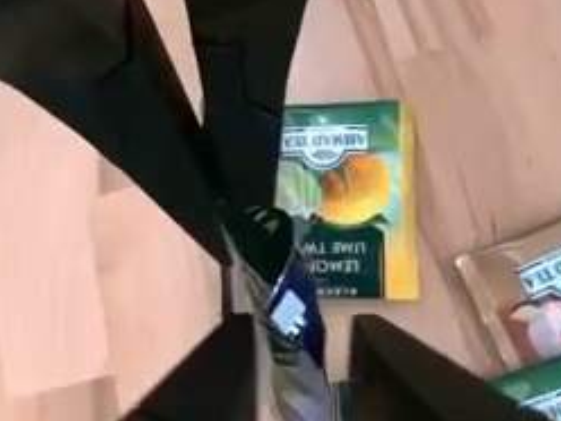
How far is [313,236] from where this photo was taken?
26.4 cm

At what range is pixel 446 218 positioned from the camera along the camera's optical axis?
0.861 ft

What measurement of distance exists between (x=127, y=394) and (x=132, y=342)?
0.73 inches

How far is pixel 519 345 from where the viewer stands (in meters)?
0.24

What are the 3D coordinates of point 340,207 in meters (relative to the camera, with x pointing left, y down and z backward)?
(-0.021, -0.001, -0.265)

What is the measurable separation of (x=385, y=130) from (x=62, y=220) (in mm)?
129

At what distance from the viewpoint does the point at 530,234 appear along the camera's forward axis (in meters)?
0.26

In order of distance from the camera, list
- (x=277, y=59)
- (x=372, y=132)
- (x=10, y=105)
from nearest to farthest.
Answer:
(x=277, y=59), (x=372, y=132), (x=10, y=105)

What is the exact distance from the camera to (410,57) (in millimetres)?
281

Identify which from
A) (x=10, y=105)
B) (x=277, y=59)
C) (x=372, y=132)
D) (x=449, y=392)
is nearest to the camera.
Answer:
(x=449, y=392)

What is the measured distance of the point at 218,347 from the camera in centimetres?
9.0

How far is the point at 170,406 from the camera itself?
0.07 meters

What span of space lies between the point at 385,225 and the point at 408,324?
0.04m

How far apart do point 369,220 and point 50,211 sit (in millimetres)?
124

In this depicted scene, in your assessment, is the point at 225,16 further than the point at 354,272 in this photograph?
No

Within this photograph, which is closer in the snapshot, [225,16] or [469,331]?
[225,16]

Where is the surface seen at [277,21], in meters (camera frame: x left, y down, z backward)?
(0.001, -0.025, -0.099)

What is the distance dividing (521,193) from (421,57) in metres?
0.06

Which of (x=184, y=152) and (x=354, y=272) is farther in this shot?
(x=354, y=272)

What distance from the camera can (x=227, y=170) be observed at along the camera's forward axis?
116 mm

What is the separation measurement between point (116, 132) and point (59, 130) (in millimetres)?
202

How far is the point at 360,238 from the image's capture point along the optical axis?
261 millimetres

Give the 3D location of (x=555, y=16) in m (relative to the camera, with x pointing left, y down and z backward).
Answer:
(-0.102, -0.072, -0.277)
